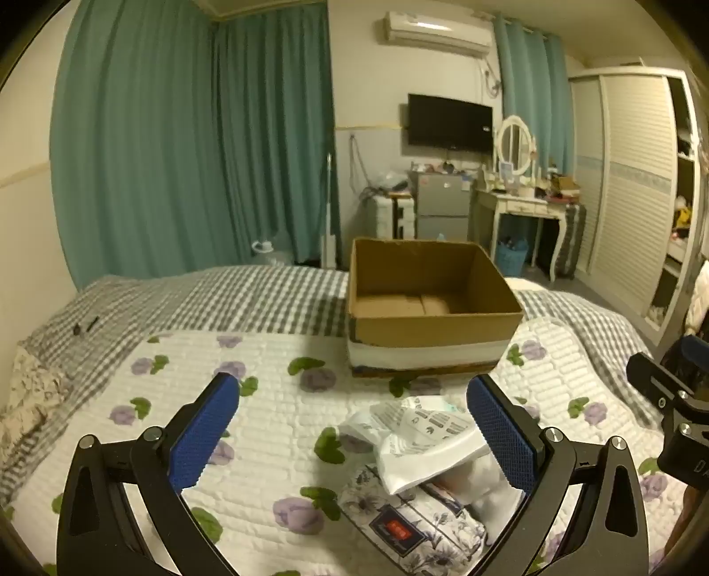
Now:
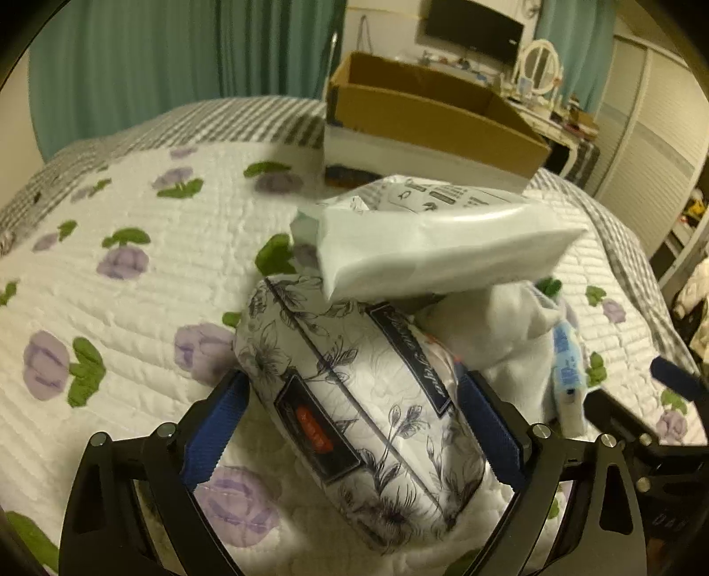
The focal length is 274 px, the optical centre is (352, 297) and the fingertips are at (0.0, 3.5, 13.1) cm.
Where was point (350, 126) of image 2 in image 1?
[368, 343]
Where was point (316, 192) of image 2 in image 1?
[347, 386]
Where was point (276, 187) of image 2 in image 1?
[316, 384]
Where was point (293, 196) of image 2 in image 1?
[330, 392]
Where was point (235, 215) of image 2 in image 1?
[290, 411]
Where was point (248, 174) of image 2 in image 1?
[291, 371]
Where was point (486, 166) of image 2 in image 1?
[476, 344]
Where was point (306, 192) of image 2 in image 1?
[339, 386]
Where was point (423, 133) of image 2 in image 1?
[423, 339]
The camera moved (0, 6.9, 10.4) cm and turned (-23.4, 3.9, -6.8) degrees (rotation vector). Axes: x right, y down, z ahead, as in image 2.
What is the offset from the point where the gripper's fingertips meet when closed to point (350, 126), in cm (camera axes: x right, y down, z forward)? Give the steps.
Match in image 1: (368, 343)
Lens distortion: too large to triangulate
Depth by eye: about 19.7 cm
Right of the camera: about -0.2 cm
Down from the camera: about -14.3 cm
Offset = (right, down, depth) - fingertips = (-0.2, -14.3, 19.7) - (0.0, 3.5, 13.1) = (-0.2, -17.8, 6.6) cm
Would the fingertips close on that exact spot? no
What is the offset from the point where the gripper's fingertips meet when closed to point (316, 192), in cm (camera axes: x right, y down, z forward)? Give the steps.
Match in image 1: (347, 386)
Lens distortion: too large to triangulate
Depth by eye: about 25.1 cm
Right of the camera: about -3.5 cm
Down from the camera: about -10.2 cm
Offset = (right, down, depth) - fingertips = (-3.5, -10.2, 25.1) - (0.0, 3.5, 13.1) = (-3.5, -13.7, 12.0) cm
Would the fingertips close on that exact spot? no
